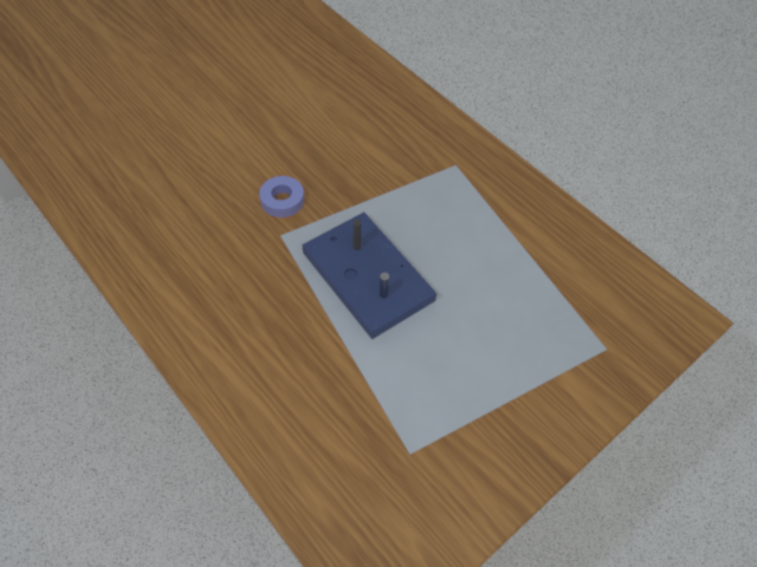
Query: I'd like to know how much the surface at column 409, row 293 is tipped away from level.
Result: 0°.
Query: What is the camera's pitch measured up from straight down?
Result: 34°.
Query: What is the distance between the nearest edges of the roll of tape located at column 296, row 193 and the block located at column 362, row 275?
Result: 2.8in.
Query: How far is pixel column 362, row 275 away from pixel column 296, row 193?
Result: 7.3in.
